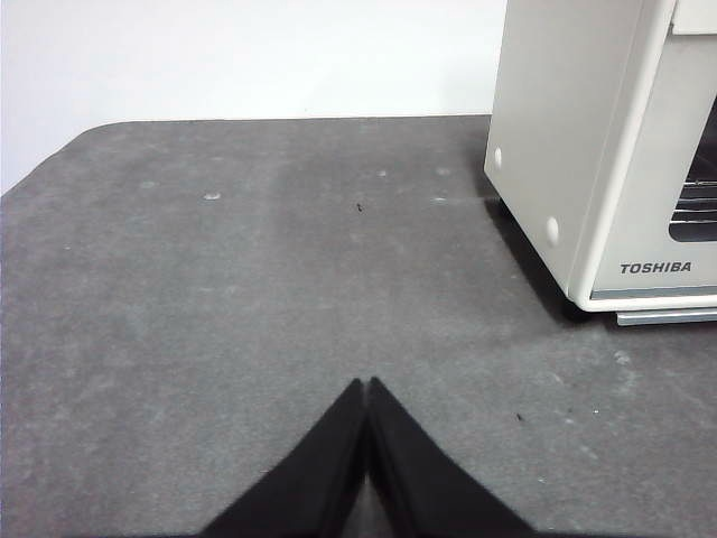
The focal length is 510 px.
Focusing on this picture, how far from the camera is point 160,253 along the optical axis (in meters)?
0.406

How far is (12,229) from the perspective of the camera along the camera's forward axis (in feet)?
1.451

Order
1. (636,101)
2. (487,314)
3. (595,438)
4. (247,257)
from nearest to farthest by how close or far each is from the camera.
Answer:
(636,101)
(595,438)
(487,314)
(247,257)

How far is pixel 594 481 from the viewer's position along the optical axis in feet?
0.774

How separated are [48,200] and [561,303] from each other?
46.9 cm

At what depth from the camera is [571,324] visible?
32.9 centimetres

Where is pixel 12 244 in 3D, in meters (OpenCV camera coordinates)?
(-0.291, -0.020, 0.420)

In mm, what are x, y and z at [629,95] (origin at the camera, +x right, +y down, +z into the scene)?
(120, -80, 235)

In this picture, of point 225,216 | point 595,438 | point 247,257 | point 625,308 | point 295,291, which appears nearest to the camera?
point 595,438

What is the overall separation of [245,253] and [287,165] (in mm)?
188

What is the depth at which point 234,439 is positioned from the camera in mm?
256

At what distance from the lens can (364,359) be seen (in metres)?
0.305

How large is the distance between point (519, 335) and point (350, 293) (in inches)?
4.63

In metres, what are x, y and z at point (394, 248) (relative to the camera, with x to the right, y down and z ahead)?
(0.023, -0.017, 0.413)

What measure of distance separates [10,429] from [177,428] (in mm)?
87

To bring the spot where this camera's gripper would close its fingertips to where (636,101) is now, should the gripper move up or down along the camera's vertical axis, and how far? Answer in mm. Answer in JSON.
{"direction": "up", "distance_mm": 106}

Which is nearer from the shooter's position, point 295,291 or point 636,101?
point 636,101

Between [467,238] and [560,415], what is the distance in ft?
0.621

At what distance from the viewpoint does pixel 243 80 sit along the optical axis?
678 mm

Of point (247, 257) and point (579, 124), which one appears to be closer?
point (579, 124)

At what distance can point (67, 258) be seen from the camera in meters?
0.402

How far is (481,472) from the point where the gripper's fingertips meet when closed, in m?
0.144

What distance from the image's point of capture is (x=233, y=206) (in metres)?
0.479

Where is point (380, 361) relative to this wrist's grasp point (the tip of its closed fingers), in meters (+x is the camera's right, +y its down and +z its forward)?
(0.007, 0.025, 0.179)

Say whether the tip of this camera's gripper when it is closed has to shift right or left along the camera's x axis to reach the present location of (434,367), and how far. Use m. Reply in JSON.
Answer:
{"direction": "right", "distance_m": 0.038}

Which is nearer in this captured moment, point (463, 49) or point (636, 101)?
point (636, 101)

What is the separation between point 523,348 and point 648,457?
87 millimetres
